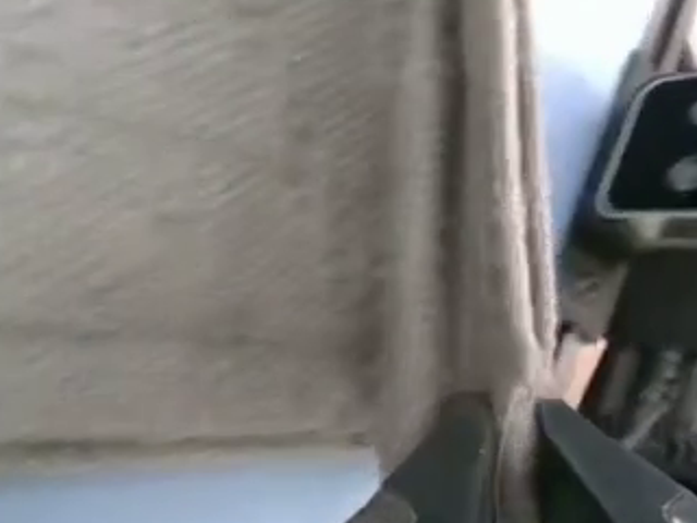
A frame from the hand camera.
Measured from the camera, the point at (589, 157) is 17.1 cm away.
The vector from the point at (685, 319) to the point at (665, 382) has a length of 1.4 cm.
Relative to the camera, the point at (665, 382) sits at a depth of 13.4 cm.
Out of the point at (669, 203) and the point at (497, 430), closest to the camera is the point at (497, 430).
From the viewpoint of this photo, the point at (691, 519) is 6.2 cm away.
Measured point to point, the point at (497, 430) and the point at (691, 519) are 3.4 cm apart.
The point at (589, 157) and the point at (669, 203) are 3.0 cm apart.
